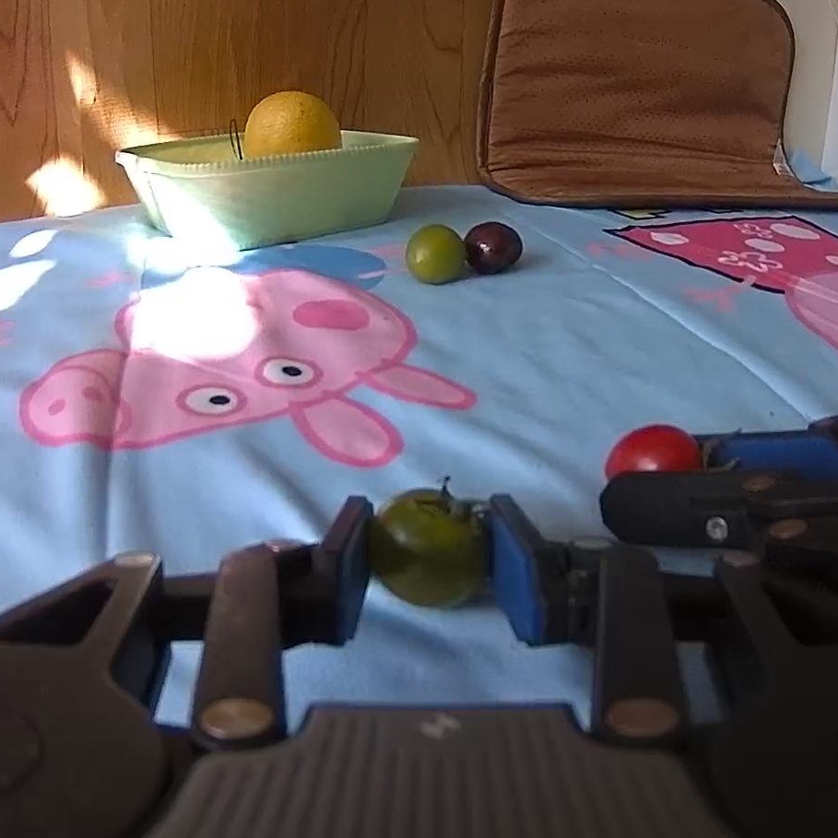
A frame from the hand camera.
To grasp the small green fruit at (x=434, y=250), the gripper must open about 2.9 cm.
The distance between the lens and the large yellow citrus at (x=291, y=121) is 41.2 cm.
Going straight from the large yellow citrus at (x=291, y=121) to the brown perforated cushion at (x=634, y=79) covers 36.9 cm.
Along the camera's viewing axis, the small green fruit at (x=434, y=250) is 32.8 cm out.
